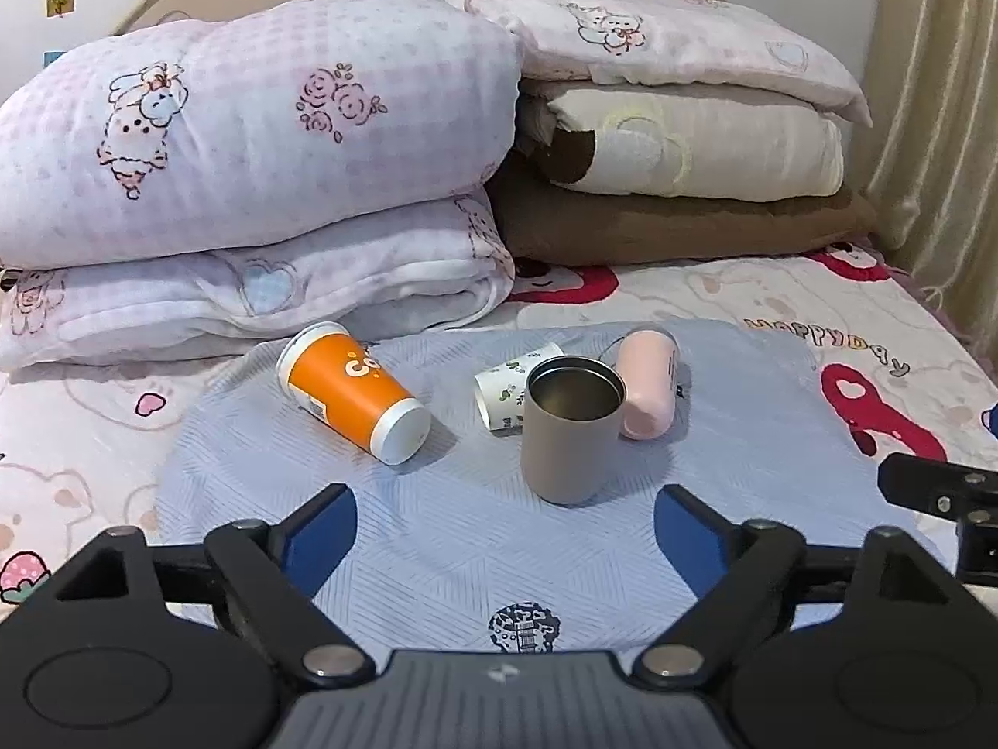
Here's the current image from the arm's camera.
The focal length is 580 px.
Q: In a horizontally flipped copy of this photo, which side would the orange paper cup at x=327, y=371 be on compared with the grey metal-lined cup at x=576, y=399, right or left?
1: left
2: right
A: 2
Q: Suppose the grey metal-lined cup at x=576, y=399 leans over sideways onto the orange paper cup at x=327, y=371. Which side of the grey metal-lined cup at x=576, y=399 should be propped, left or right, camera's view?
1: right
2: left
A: 2
